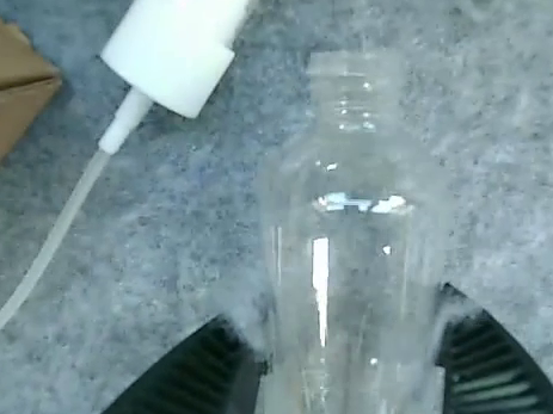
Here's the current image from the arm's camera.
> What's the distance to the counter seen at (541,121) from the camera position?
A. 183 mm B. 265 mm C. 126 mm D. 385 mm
C.
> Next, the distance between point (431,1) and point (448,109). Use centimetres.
2.4 cm
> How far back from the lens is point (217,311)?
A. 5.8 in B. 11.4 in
A.
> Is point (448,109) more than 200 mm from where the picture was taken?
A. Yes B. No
B.
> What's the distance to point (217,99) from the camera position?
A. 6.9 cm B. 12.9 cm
B.
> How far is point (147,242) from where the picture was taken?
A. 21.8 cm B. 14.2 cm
B.
